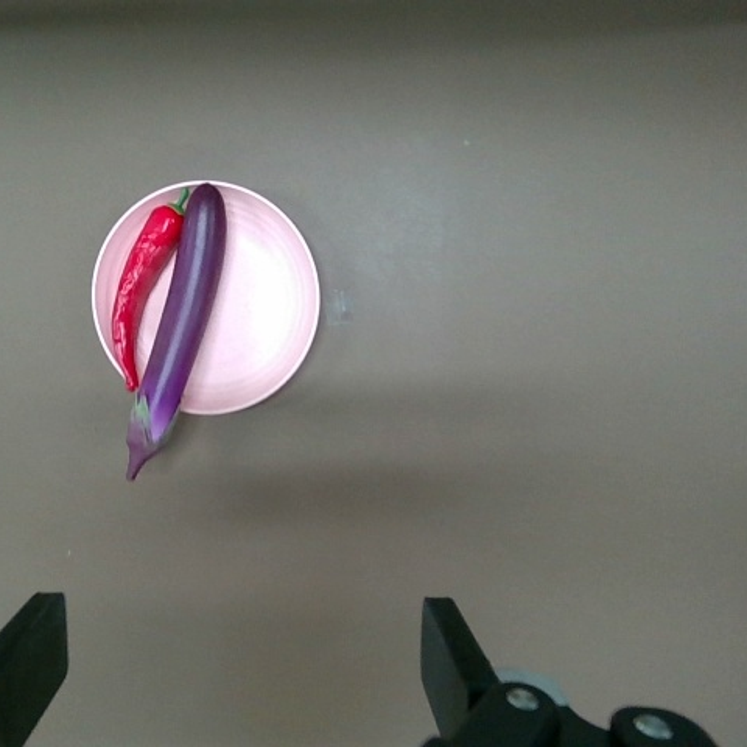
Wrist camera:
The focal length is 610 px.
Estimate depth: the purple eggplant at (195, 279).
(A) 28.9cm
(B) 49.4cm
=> B
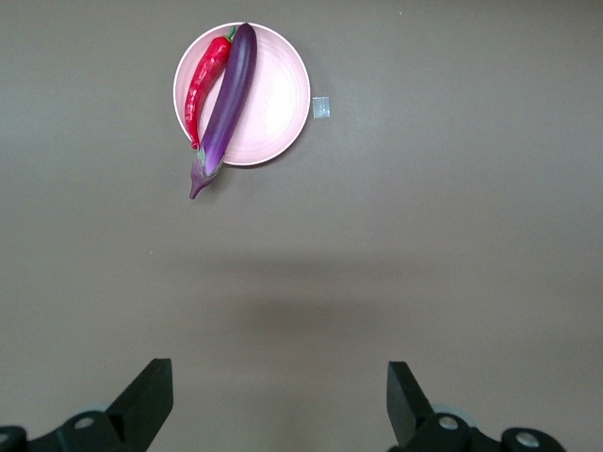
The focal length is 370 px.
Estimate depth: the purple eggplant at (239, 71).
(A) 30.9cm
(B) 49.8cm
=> B
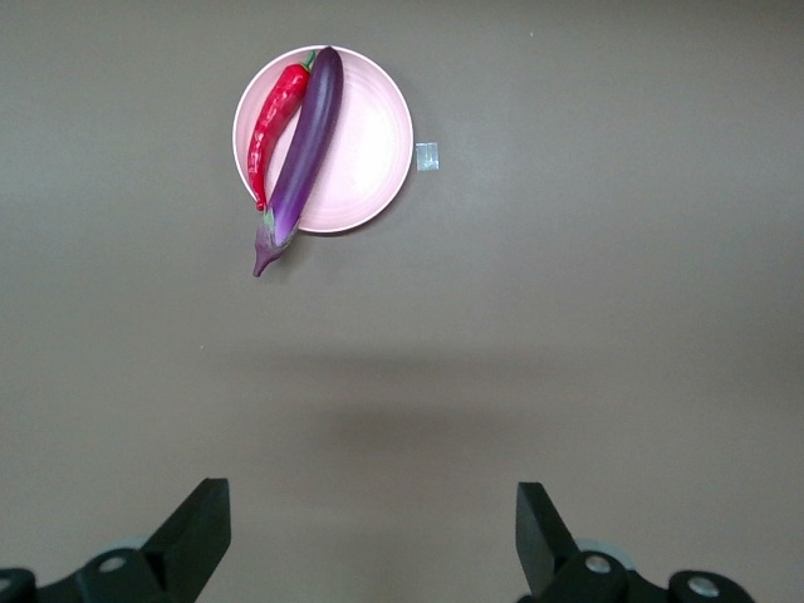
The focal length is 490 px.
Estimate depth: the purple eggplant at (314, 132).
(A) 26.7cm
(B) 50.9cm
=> B
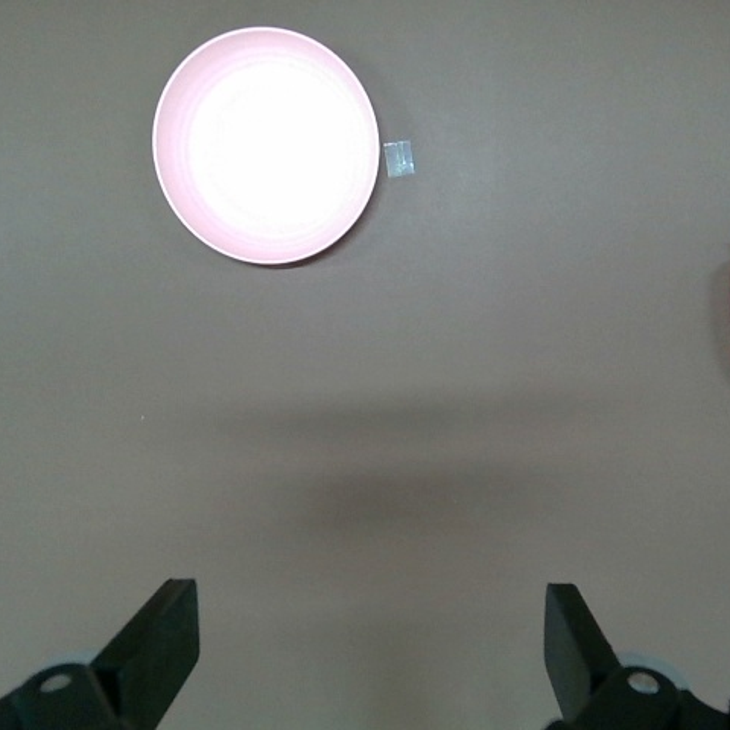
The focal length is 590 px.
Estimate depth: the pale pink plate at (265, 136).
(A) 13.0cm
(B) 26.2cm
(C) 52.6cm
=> C
